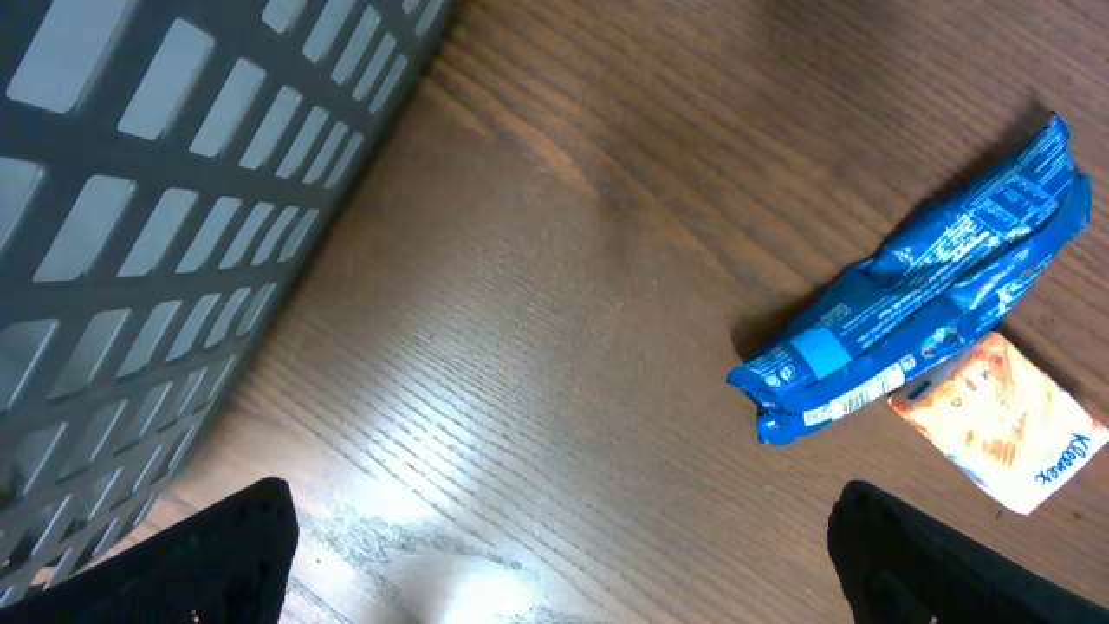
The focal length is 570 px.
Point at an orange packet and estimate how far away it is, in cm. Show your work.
Location: (1011, 427)
Endpoints: (957, 464), (1041, 371)
Apparent size = sqrt((1041 - 957)**2 + (464 - 371)**2) = 125 px
Actual size ~ 5.6 cm
Distance from the camera = focal length * actual size / apparent size = 570 * 5.6 / 125 = 25.5 cm
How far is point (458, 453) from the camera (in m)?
0.290
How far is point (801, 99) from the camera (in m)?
0.273
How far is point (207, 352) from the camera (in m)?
0.214
